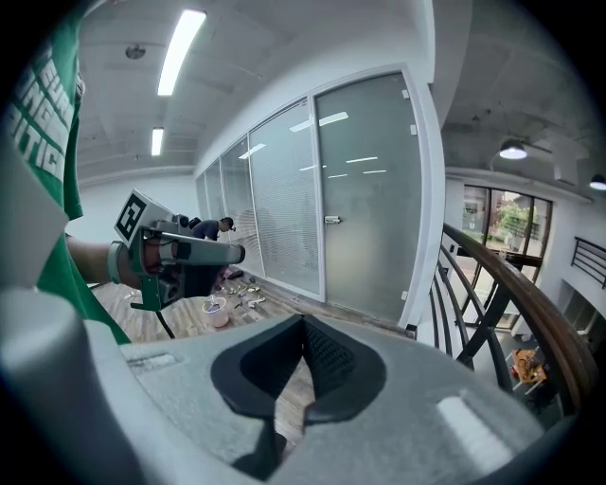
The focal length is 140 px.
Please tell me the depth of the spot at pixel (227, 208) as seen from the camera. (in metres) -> 2.53 metres
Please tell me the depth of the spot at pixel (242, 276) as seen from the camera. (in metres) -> 2.49 metres
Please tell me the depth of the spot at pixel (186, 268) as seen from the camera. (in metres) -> 0.16 metres
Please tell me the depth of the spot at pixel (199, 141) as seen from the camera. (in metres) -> 2.90 metres
